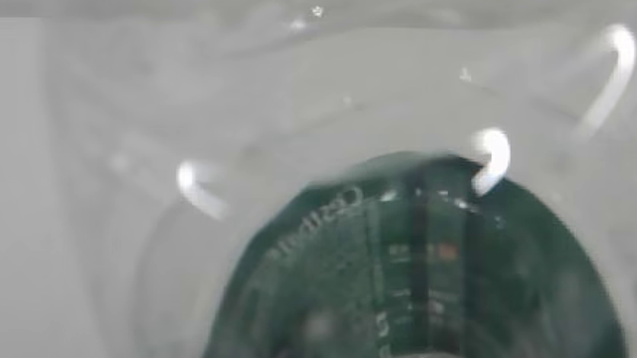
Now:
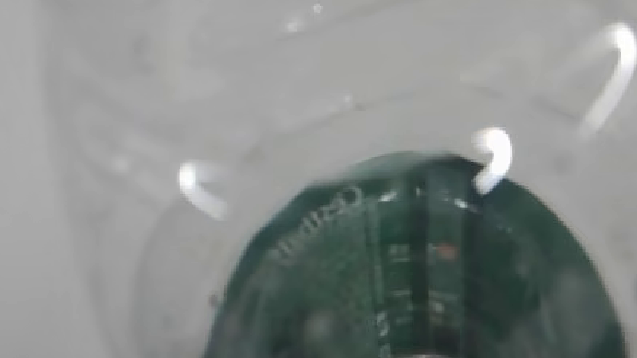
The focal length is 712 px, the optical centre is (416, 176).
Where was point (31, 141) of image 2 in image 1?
[61, 191]
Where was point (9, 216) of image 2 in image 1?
[43, 264]
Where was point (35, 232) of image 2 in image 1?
[68, 279]
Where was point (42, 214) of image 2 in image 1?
[74, 262]
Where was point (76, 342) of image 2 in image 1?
out of view
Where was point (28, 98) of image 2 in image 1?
[56, 148]
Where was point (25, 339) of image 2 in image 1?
out of view
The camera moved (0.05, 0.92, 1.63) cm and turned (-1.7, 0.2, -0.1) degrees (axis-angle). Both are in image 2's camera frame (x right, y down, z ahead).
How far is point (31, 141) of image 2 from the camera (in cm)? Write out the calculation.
Same point in image 1: (61, 191)
Lens distortion: small
With the camera's turn undone = (61, 191) rotated by (1.7, -0.2, 0.1) degrees = (58, 169)
Parallax in y = 169 - 141 = 28 px
Pixels from centre = 169 - 176 = -7 px
Depth = (focal length * move down - pixels from centre * move ahead) / parallax = (712 * 0.92 - (-7) * 1.63) / 28 = (655.04 - (-11.41)) / 28 = 666.45 / 28 = 23.8 cm
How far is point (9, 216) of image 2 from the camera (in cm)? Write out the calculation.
Same point in image 1: (43, 264)
Lens distortion: small
With the camera's turn undone = (43, 264) rotated by (1.7, -0.2, 0.1) degrees = (41, 242)
Parallax in x = 41 - 9 = 32 px
Pixels from centre = 41 - 416 = -375 px
Depth = (focal length * move right - pixels from centre * move ahead) / parallax = (712 * 0.05 - (-375) * 1.63) / 32 = (35.6 - (-611.25)) / 32 = 646.85 / 32 = 20.2 cm
